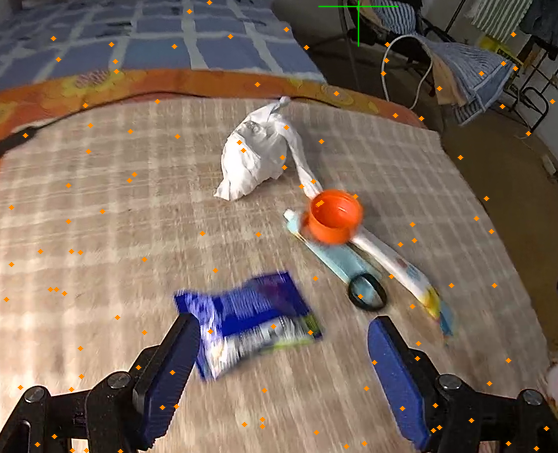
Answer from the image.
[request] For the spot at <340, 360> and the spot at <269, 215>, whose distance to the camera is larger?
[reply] spot at <269, 215>
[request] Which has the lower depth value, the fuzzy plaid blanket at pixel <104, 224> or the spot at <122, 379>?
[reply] spot at <122, 379>
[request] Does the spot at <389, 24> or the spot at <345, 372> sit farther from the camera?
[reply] spot at <389, 24>
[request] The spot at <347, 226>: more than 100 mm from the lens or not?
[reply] yep
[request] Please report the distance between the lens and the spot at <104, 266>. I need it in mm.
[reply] 214
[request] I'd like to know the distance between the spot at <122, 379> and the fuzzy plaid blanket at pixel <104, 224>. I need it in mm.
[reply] 199
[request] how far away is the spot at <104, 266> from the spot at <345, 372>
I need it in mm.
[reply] 206
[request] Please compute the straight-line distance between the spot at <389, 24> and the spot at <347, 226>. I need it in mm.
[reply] 1259
